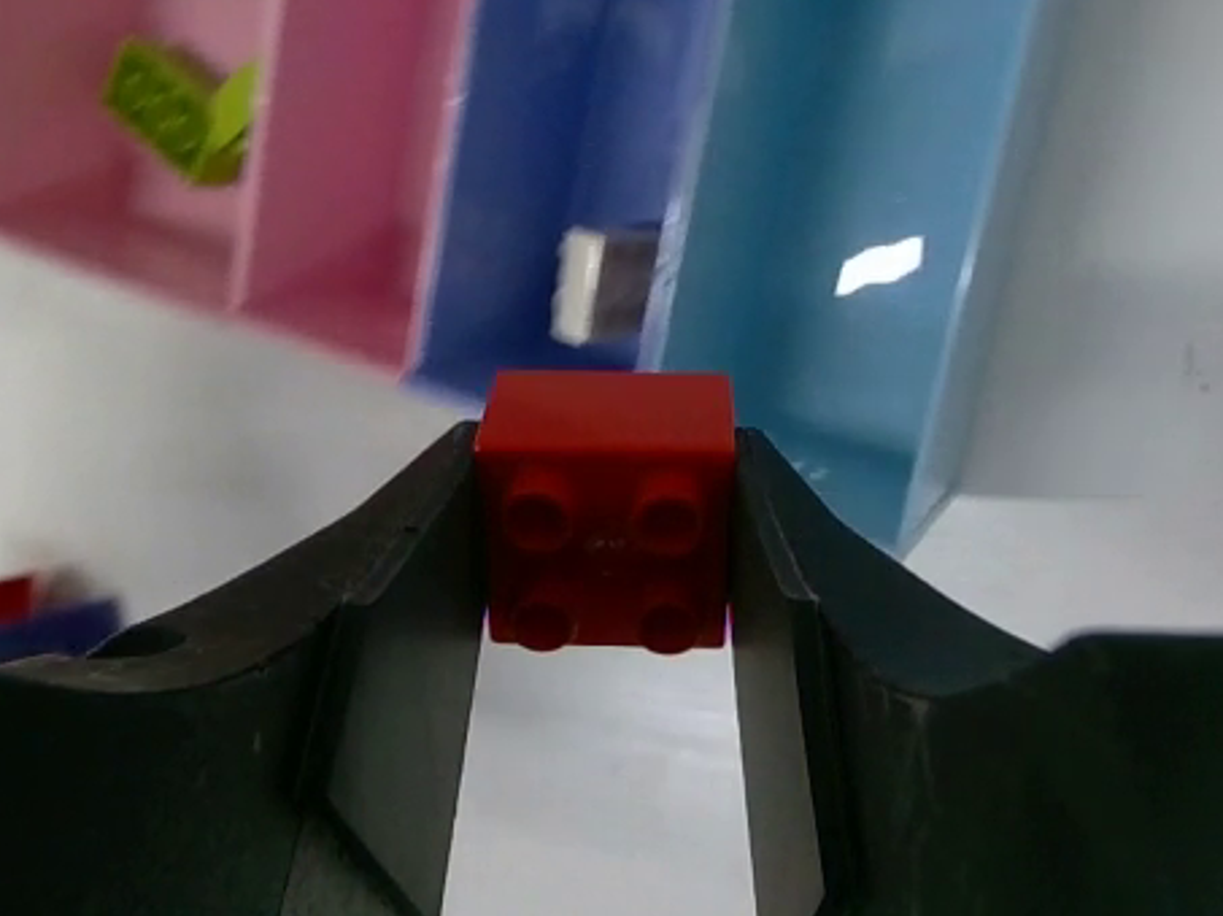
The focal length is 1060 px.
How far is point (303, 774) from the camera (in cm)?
6.9
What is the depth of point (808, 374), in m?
0.328
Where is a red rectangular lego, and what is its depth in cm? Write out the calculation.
Pixel: (606, 468)
Edge pixels: (601, 643), (606, 373)
Span in the image = sqrt((606 - 601)^2 + (643 - 373)^2) = 270 px
Actual span: about 3.5 cm
Depth = focal length * actual span / span in the image = 1060 * 3.5 / 270 = 13.7 cm
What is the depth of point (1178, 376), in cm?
28.5
